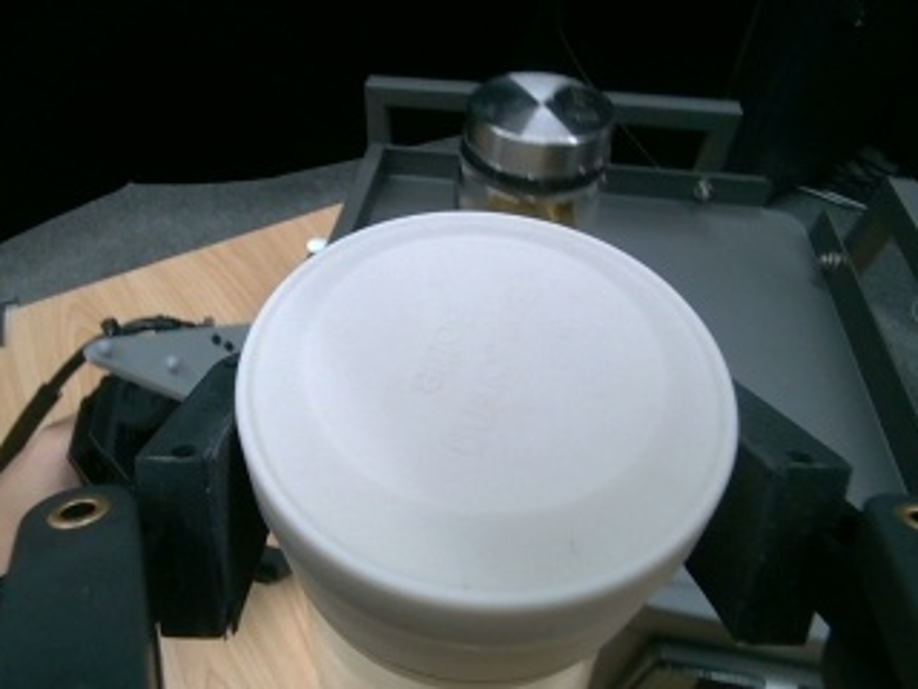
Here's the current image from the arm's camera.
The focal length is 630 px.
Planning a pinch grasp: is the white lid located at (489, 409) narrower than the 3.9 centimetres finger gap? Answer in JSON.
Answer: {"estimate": false}
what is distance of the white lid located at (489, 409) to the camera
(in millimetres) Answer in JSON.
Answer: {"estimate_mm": 68}
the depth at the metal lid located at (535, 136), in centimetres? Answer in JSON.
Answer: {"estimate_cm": 22.6}
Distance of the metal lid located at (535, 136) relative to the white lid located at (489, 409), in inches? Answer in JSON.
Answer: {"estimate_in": 7.2}
